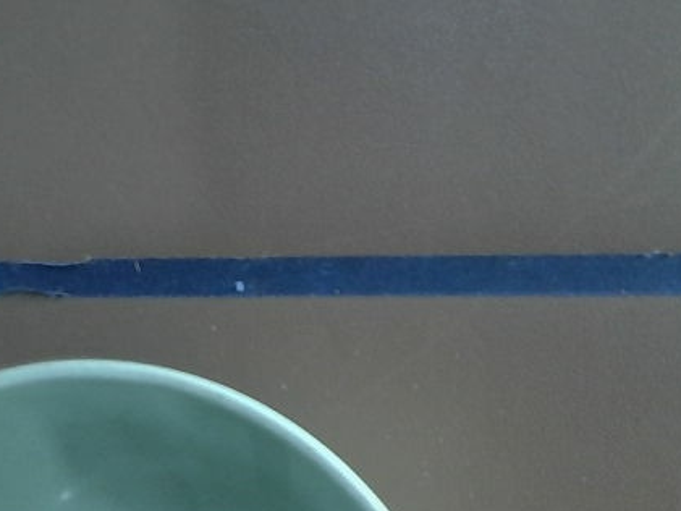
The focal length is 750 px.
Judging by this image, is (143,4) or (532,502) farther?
(143,4)

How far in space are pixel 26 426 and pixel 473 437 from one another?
0.328ft

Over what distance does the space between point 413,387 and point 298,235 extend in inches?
1.87

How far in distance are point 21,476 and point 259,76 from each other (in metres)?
0.111

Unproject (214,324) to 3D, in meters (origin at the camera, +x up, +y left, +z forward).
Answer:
(-0.017, 0.032, 0.188)

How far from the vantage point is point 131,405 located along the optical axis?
0.513 feet

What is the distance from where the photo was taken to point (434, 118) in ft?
0.620

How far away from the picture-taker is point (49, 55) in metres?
0.201

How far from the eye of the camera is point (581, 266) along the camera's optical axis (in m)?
0.181

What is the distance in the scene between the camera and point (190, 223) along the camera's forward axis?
19.2 centimetres

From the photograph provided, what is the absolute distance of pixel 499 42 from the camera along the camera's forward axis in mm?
189

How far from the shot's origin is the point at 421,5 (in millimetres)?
193

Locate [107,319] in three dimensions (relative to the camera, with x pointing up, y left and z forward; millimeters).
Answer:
(-16, 60, 191)

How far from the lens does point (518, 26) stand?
189 millimetres

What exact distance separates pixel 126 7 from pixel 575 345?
0.145 metres

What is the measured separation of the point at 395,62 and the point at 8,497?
138 mm

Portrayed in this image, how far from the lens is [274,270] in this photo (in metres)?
0.189

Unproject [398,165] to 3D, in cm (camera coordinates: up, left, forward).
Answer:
(2.3, -1.5, 18.8)

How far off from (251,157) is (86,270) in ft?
0.170
